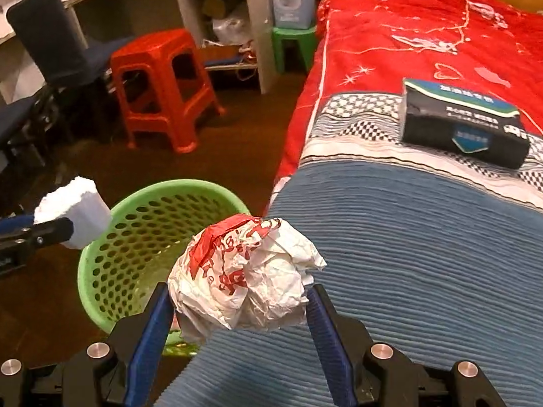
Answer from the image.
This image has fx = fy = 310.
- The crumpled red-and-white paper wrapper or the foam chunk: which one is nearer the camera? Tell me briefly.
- That's the crumpled red-and-white paper wrapper.
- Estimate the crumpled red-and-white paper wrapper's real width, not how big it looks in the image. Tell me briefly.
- Around 2.4 inches, I'd say.
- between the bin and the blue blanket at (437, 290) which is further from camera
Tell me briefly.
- That would be the bin.
